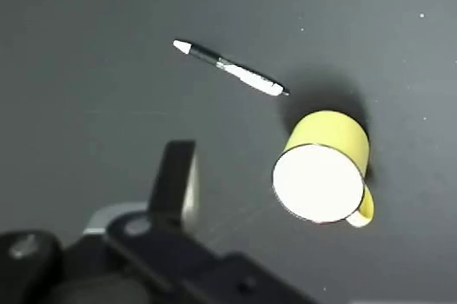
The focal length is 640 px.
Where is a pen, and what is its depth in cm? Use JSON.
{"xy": [262, 82], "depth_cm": 70.4}
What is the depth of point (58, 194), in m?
0.869
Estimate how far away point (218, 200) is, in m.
0.803
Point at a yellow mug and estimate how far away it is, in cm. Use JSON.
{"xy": [321, 189], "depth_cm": 64.5}
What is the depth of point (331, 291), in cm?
82.7
